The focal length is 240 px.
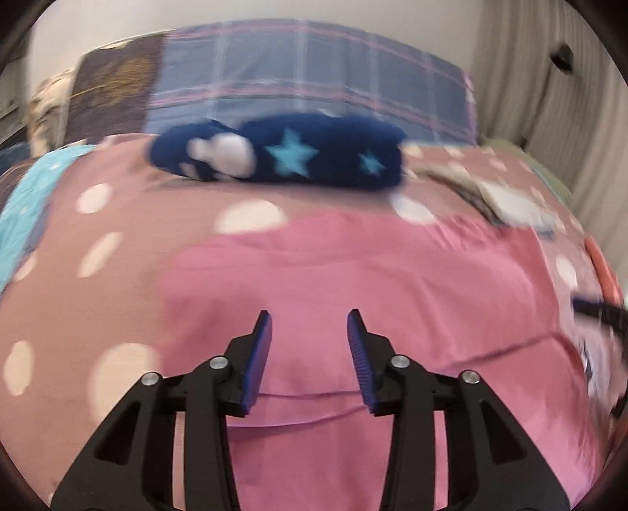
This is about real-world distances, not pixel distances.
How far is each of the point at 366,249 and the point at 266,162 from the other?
0.503 feet

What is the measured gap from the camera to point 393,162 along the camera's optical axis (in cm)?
25.8

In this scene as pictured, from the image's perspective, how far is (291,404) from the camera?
11.9cm

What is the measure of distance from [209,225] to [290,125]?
149 millimetres

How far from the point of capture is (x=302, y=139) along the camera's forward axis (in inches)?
10.00

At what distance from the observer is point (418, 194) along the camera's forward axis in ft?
1.075

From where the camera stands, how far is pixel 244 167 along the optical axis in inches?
10.83

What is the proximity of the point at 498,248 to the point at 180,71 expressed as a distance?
1038 mm

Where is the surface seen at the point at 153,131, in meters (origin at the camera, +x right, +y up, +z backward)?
(-0.534, 0.421, -0.611)

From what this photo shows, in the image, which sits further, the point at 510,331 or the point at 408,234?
the point at 408,234

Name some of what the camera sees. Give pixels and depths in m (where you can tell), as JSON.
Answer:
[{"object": "blue plaid cover", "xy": [306, 79], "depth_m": 0.701}, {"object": "dotted pink bedspread", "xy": [98, 244]}, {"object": "curtain", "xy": [550, 98]}, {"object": "pink garment", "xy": [353, 275], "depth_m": 0.199}]

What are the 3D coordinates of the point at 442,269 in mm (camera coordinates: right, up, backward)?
(130, -13, -216)

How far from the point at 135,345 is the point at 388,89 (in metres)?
1.076

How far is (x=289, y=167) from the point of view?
27.1cm

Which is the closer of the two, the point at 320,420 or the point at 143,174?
the point at 320,420

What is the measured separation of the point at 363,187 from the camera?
28.7 cm

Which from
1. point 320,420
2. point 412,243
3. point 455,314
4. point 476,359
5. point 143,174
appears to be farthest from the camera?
point 143,174

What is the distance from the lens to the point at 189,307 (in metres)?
0.160
